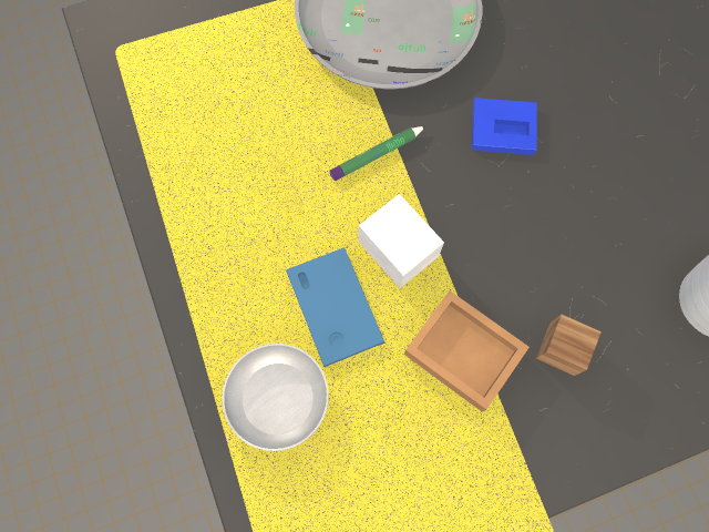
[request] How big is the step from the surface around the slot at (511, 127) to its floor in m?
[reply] 0.01
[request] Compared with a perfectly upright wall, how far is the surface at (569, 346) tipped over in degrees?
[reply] 90
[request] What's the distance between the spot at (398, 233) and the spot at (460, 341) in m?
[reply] 0.12
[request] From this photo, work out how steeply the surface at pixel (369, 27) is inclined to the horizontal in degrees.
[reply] 0
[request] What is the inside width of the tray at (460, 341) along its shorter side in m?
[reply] 0.06
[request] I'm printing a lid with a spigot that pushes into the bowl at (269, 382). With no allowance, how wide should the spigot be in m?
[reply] 0.10
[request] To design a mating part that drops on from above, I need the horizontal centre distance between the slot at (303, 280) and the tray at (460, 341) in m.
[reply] 0.18
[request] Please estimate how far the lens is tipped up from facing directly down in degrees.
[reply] 17
